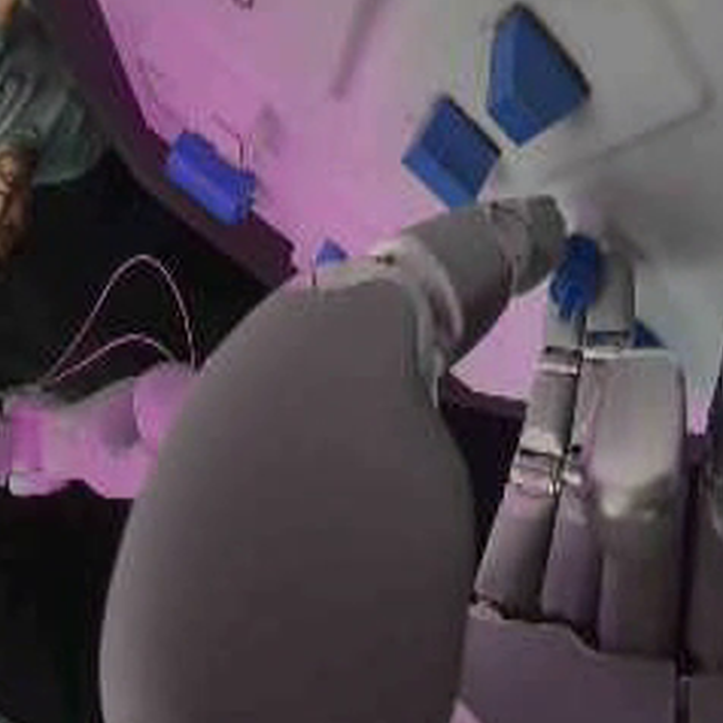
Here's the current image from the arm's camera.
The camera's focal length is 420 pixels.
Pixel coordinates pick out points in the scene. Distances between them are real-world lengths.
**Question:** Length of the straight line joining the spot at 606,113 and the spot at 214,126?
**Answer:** 0.178 metres

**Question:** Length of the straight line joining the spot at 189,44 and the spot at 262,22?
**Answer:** 0.066 metres

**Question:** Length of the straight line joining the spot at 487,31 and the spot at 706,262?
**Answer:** 0.085 metres

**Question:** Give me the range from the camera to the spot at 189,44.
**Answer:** 0.166 metres

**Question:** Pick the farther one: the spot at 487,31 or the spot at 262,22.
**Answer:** The spot at 262,22

